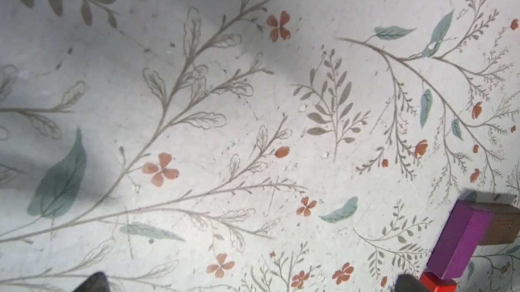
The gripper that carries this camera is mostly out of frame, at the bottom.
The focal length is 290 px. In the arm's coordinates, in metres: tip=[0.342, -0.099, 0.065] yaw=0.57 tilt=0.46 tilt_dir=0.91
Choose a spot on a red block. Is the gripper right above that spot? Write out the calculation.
Red block: pixel (442, 287)
Going straight down, the gripper lands at: (211, 209)
Gap right in the image ≈ 0.180 m
Gap up in the image ≈ -0.108 m
Image right, in the arm's axes = (cos(yaw), sin(yaw)) = (cos(0.57), sin(0.57)) = (0.842, 0.540)
Image up, in the arm's axes = (-sin(yaw), cos(yaw)) = (-0.540, 0.842)
Move = gap right × image right + gap up × image up = 0.180 × (0.842, 0.540) + (-0.108) × (-0.540, 0.842) = (0.210, 0.006) m
Target = tip + move = (0.342, -0.099) + (0.210, 0.006) = (0.552, -0.093) m
Length of the move = √(0.210² + 0.006²) = 0.210 m
Lined up (within 0.02 m)? 0.210 ≥ 0.02, so no
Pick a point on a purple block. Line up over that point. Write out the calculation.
Purple block: pixel (468, 223)
Going straight down, the gripper lands at: (211, 209)
Gap right in the image ≈ 0.191 m
Gap up in the image ≈ -0.055 m
Image right, in the arm's axes = (cos(yaw), sin(yaw)) = (cos(0.57), sin(0.57)) = (0.842, 0.540)
Image up, in the arm's axes = (-sin(yaw), cos(yaw)) = (-0.540, 0.842)
Move = gap right × image right + gap up × image up = 0.191 × (0.842, 0.540) + (-0.055) × (-0.540, 0.842) = (0.191, 0.057) m
Target = tip + move = (0.342, -0.099) + (0.191, 0.057) = (0.533, -0.042) m
Length of the move = √(0.191² + 0.057²) = 0.199 m
Lined up before the move (within 0.02 m)? 0.199 ≥ 0.02, so no
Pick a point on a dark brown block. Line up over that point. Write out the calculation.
Dark brown block: pixel (507, 217)
Going straight down, the gripper lands at: (211, 209)
Gap right in the image ≈ 0.243 m
Gap up in the image ≈ -0.063 m
Image right, in the arm's axes = (cos(yaw), sin(yaw)) = (cos(0.57), sin(0.57)) = (0.842, 0.540)
Image up, in the arm's axes = (-sin(yaw), cos(yaw)) = (-0.540, 0.842)
Move = gap right × image right + gap up × image up = 0.243 × (0.842, 0.540) + (-0.063) × (-0.540, 0.842) = (0.239, 0.078) m
Target = tip + move = (0.342, -0.099) + (0.239, 0.078) = (0.581, -0.021) m
Length of the move = √(0.239² + 0.078²) = 0.251 m
Lined up before the move (within 0.02 m)? 0.251 ≥ 0.02, so no
